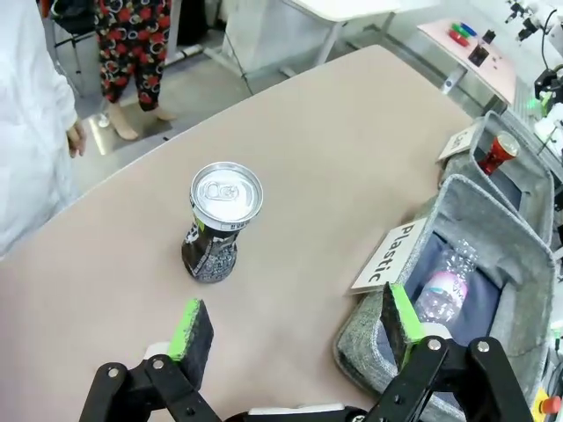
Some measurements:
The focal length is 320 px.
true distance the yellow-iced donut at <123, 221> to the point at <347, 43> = not in the image
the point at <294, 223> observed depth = 38.2 centimeters
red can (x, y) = <498, 151>
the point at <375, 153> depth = 48.9 centimeters
